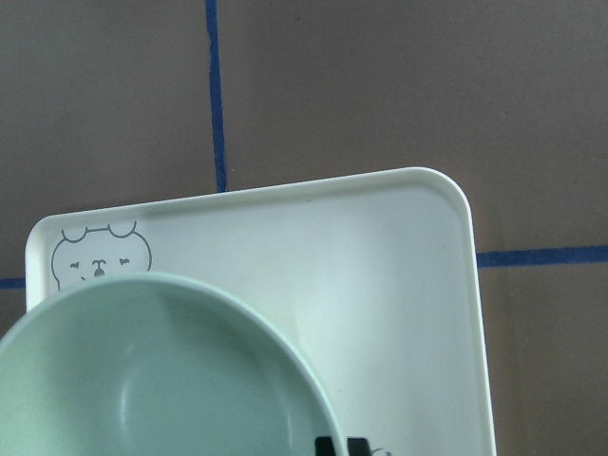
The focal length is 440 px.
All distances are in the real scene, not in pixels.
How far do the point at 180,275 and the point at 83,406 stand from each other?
165mm

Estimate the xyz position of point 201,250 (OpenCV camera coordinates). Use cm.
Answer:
(-8.2, 1.9, 34.7)

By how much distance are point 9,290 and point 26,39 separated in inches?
9.77

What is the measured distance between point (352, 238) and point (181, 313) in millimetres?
142

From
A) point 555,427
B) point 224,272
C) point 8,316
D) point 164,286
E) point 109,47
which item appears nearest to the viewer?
point 164,286

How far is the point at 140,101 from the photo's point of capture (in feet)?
1.243

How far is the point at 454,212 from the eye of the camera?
0.282 meters

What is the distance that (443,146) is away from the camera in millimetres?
288

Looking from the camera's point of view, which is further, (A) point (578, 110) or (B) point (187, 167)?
(B) point (187, 167)

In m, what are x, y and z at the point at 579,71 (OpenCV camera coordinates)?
(0.164, -0.093, 0.263)

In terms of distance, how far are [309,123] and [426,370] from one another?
18.8 cm

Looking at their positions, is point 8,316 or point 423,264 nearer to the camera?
point 423,264

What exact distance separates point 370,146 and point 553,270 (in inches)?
5.45

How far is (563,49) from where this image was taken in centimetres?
26.6

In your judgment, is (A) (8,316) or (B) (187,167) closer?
(B) (187,167)

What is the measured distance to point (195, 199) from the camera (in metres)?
0.345

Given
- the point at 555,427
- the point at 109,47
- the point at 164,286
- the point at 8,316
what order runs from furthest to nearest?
the point at 8,316
the point at 109,47
the point at 555,427
the point at 164,286

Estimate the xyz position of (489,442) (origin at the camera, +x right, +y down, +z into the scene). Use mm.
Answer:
(112, 131, 266)

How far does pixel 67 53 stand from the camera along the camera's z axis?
0.412 m

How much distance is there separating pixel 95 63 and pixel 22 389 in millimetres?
316

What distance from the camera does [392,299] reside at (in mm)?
292

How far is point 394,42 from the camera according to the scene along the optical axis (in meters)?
0.303

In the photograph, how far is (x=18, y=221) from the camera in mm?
425
